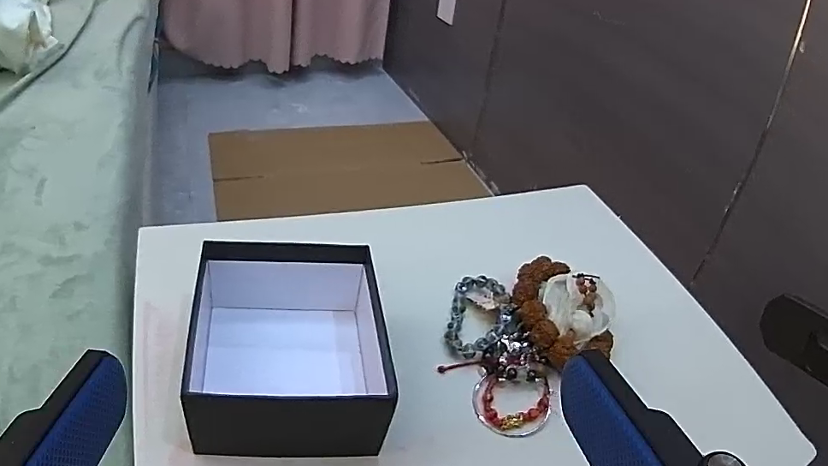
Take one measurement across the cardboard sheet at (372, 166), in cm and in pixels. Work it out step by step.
Real span ~ 66.2 cm
Edge pixels: (212, 177), (464, 161)
Apparent span = sqrt((464 - 212)**2 + (177 - 161)**2) = 253 px
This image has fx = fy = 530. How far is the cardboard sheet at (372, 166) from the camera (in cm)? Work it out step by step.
Depth = focal length * real span / apparent span = 530 * 66.2 / 253 = 138.7 cm
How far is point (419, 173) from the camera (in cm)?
134.0
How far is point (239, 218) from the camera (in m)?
1.138
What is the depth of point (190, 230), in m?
0.408
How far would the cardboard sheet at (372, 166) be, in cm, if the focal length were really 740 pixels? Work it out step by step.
Depth = focal length * real span / apparent span = 740 * 66.2 / 253 = 193.6 cm
